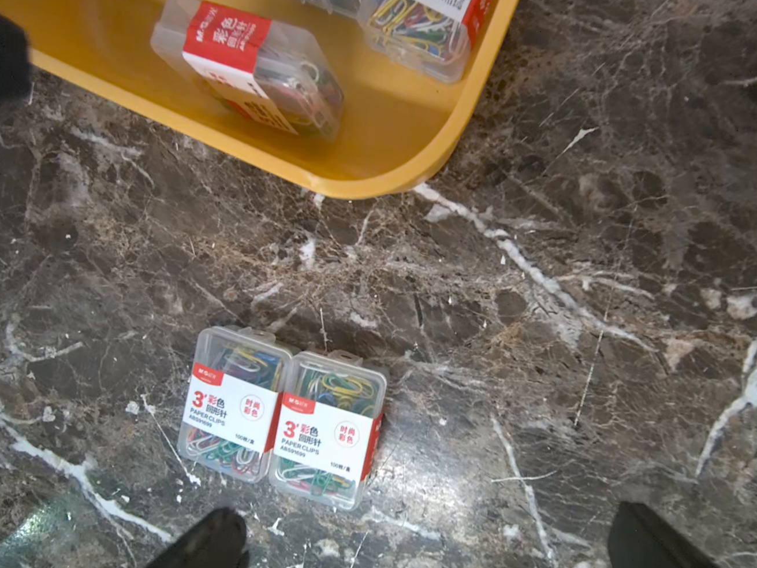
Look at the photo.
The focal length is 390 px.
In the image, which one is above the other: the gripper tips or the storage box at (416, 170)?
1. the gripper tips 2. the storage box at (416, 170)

2.

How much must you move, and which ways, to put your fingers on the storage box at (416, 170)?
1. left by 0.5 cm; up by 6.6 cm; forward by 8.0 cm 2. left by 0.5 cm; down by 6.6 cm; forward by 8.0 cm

1.

